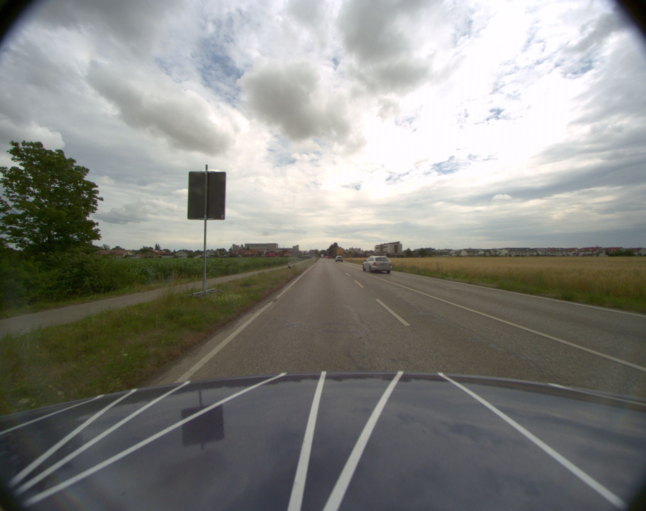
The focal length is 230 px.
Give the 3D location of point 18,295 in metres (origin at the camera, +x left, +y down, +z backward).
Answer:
(9.95, 1.23, -7.39)

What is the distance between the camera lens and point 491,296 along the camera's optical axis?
9016 mm

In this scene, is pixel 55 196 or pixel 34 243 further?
pixel 55 196

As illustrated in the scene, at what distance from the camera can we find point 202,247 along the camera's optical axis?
7291 millimetres

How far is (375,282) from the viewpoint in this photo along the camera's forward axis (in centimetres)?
1353

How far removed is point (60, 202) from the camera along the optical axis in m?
11.0

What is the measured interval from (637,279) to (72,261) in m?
21.0

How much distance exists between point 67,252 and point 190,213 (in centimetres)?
713

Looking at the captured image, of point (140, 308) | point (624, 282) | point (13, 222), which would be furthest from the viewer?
point (13, 222)

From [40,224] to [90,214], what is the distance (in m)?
2.63

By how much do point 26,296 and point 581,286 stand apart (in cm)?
1958

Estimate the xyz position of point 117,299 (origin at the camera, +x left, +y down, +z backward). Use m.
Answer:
(8.51, 1.68, -9.32)

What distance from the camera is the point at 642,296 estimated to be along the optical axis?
21.9 ft

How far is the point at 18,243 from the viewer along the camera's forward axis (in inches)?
390

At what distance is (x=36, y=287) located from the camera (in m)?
7.71

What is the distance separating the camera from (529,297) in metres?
8.68

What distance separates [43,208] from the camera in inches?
368

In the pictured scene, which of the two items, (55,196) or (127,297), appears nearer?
(127,297)

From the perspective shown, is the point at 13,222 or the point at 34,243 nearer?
the point at 13,222

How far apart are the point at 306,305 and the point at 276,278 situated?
26.0ft

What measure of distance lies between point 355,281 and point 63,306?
42.1 ft

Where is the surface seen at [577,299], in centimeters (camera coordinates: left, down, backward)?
(-829, 137, -744)

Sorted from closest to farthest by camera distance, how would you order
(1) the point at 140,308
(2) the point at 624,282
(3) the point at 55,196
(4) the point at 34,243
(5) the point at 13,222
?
(1) the point at 140,308, (2) the point at 624,282, (5) the point at 13,222, (4) the point at 34,243, (3) the point at 55,196
